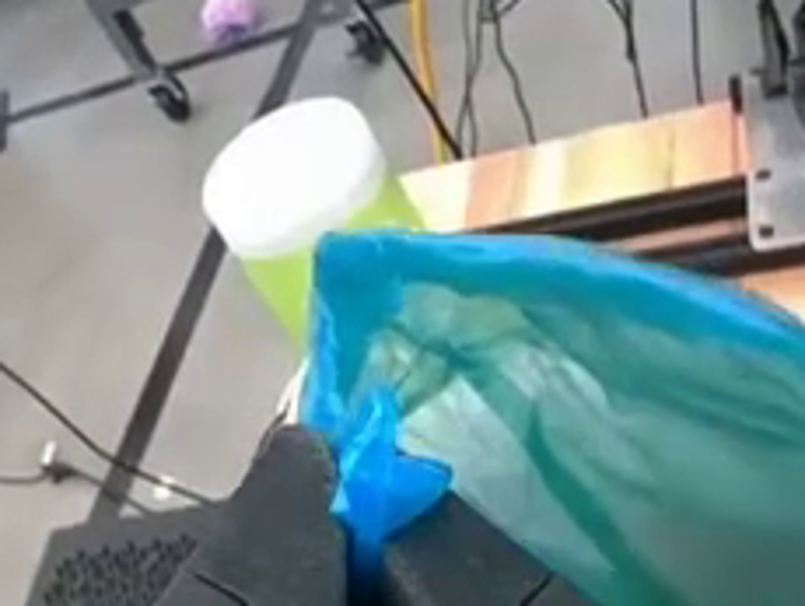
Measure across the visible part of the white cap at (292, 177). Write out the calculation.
Actual size ≈ 10.4 cm
Edges: (219, 227), (370, 126)
Apparent size = √((370 - 219)² + (227 - 126)²) = 182 px
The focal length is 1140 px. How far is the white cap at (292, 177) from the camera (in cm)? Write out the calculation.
Depth = focal length · actual size / apparent size = 1140 · 10.4 / 182 = 65.1 cm
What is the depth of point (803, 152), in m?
0.732
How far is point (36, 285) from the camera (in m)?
2.836
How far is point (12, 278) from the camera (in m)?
2.930
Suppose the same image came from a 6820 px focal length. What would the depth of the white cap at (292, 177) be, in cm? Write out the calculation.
Depth = focal length · actual size / apparent size = 6820 · 10.4 / 182 = 389.7 cm
